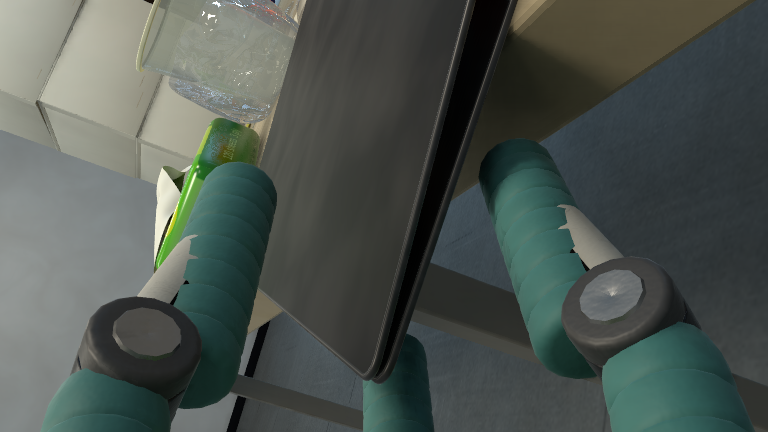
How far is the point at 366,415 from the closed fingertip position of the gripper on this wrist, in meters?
0.029

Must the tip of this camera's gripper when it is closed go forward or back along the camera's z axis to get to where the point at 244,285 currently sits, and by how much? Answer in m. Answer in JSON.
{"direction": "back", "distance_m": 0.027}

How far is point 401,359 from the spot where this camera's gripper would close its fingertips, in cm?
2.3

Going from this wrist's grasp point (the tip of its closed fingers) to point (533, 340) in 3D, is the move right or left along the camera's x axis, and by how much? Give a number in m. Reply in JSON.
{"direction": "right", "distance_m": 0.019}

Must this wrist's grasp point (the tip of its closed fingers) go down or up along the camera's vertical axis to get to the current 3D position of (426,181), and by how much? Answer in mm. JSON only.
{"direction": "up", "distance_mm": 17}

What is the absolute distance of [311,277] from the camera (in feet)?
0.578

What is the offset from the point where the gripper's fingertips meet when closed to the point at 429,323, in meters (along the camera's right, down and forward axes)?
(0.045, 0.094, 0.565)

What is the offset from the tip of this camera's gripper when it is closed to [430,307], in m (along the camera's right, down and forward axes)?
(0.044, 0.075, 0.533)

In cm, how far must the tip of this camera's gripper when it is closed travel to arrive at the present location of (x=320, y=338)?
2.8

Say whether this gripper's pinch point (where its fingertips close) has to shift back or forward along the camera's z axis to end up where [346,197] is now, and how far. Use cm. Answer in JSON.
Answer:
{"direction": "forward", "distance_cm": 3.4}

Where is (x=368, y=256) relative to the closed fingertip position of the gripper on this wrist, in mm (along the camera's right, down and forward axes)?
(-3, -4, 1)

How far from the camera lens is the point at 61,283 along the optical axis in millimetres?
4399

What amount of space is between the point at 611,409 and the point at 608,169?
1483 millimetres

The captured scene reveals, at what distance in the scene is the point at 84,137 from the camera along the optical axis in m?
1.145

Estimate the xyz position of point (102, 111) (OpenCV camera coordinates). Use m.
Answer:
(-0.421, -0.156, 1.050)

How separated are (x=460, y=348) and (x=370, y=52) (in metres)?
1.724

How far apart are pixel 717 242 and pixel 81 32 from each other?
1037 millimetres

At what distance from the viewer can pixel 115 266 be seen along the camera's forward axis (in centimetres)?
454.2

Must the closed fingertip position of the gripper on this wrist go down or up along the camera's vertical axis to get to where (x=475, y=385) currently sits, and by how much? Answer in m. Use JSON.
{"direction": "down", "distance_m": 0.399}

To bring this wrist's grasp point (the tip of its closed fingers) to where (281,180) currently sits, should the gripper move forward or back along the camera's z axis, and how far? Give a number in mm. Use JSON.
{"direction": "forward", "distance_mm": 163}
